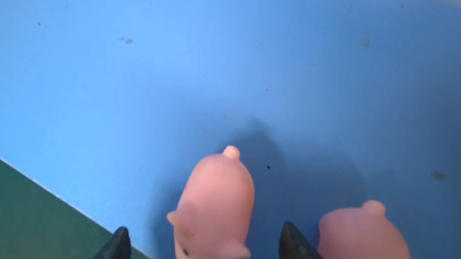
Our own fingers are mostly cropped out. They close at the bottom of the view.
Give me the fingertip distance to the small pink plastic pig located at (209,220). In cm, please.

1.1

